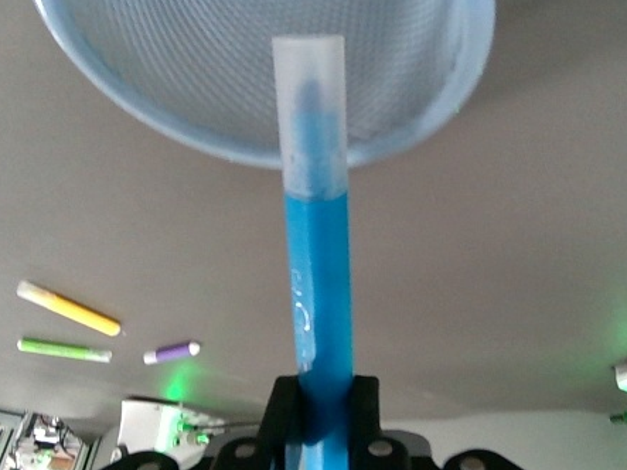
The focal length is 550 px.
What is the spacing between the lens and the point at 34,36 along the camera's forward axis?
262 millimetres

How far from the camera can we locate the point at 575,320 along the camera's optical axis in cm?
48.0

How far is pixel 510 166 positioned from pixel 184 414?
106.0 centimetres

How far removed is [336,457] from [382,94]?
0.10 metres

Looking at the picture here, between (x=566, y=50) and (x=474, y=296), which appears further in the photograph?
(x=474, y=296)

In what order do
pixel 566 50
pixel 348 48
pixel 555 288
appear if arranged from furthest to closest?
pixel 555 288 > pixel 566 50 > pixel 348 48

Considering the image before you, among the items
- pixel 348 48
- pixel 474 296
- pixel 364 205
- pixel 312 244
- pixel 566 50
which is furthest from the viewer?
pixel 474 296

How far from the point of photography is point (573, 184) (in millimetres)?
302

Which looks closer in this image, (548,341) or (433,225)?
(433,225)

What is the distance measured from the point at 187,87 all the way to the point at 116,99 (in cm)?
1.9

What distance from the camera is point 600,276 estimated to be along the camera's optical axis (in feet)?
1.30

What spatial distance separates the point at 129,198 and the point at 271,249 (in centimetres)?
11.1

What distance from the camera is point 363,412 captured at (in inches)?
5.41

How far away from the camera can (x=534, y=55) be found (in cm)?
22.6

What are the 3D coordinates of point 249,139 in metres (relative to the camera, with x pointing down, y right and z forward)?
(-0.024, -0.016, 0.140)

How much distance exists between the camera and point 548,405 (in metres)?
0.78

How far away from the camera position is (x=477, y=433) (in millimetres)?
898

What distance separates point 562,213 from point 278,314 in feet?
1.06

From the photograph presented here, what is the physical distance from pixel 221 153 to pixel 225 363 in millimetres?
694

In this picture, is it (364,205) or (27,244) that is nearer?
(364,205)

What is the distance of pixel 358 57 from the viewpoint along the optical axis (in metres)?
0.15

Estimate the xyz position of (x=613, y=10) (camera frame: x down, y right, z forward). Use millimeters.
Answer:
(-86, 115, 200)

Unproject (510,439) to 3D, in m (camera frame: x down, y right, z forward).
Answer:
(0.325, 0.313, 0.854)
